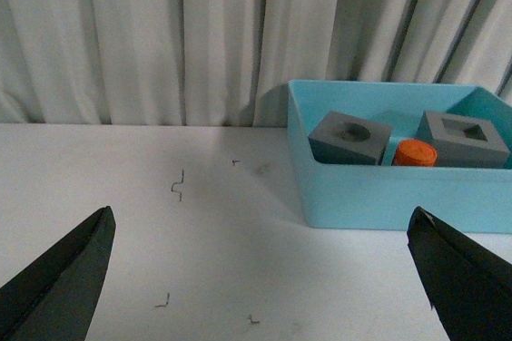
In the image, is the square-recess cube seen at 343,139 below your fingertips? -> No.
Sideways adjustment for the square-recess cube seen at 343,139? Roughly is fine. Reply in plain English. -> The horizontal offset in the image from the tool tip to the square-recess cube seen at 343,139 is 16cm right.
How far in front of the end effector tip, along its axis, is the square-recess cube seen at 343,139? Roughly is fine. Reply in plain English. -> The along-axis distance from the fingertips to the square-recess cube seen at 343,139 works out to 34cm.
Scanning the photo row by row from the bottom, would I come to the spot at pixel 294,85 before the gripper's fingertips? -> No.
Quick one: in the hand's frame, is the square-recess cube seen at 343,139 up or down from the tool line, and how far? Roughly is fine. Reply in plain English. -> In the end effector's frame, the vertical correction needed to align with the square-recess cube seen at 343,139 is 18cm down.
